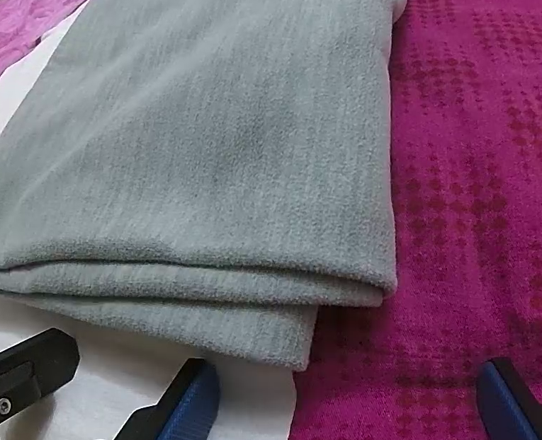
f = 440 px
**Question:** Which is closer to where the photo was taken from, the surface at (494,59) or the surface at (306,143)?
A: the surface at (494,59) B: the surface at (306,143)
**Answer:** B

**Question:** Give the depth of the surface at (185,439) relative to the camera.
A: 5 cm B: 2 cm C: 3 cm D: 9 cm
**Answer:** D

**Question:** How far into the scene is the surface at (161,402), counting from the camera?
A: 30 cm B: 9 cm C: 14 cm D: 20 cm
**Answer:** B

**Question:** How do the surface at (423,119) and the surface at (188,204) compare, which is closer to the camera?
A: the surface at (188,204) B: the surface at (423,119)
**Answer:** A

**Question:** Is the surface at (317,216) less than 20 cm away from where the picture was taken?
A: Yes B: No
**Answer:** A

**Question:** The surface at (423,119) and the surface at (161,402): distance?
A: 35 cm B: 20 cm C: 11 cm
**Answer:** C

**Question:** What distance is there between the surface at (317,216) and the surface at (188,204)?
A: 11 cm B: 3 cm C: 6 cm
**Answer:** B

